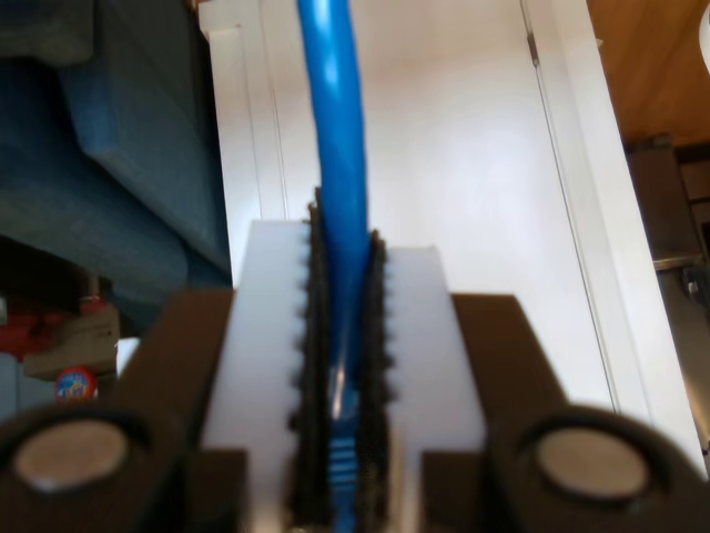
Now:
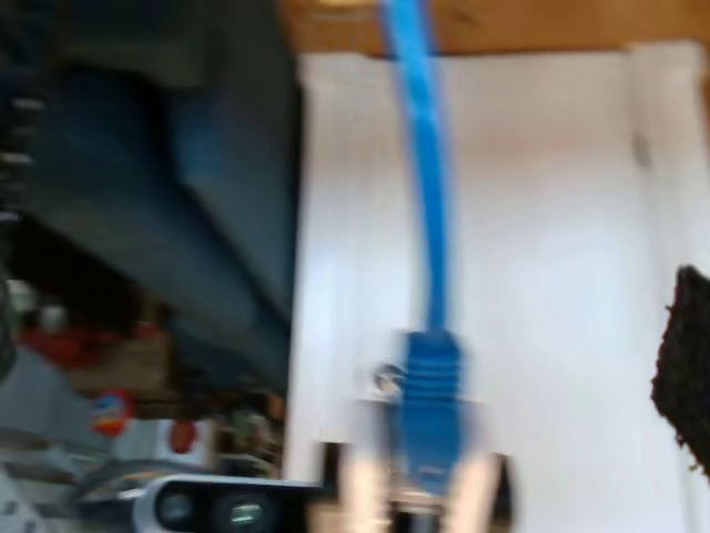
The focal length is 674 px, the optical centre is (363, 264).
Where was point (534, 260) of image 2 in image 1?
[443, 168]
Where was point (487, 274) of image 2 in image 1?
[402, 189]
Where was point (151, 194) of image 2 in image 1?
[53, 174]
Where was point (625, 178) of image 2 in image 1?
[514, 74]
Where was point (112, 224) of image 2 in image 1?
[21, 210]
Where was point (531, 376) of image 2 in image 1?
[457, 276]
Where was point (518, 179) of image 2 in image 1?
[416, 92]
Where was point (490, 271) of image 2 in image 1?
[405, 186]
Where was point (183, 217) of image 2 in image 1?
[91, 189]
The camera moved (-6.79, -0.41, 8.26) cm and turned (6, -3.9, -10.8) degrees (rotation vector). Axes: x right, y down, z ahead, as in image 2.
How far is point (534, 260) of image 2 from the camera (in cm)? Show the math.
Same point in image 1: (443, 168)
Lens distortion: small
Corrected for the turn = (443, 168) rotated by (-6, 3.9, 10.8) degrees = (499, 259)
Parallax in x = 499 − 534 = -35 px
Pixels from centre = 499 − 363 = 136 px
Depth = (focal length × move right − pixels from centre × move ahead) ÷ parallax = (674 × (-6.79) − 136 × 8.26) ÷ (-35) = (-4576.46 − 1123.36) ÷ (-35) = -5699.82 ÷ (-35) = 162.9 cm
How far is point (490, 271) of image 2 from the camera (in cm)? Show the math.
Same point in image 1: (405, 186)
Lens distortion: small
Corrected for the turn = (405, 186) rotated by (-6, 3.9, 10.8) degrees = (458, 270)
Parallax in x = 458 − 490 = -32 px
Pixels from centre = 458 − 363 = 95 px
Depth = (focal length × move right − pixels from centre × move ahead) ÷ parallax = (674 × (-6.79) − 95 × 8.26) ÷ (-32) = (-4576.46 − 784.7) ÷ (-32) = -5361.16 ÷ (-32) = 167.5 cm
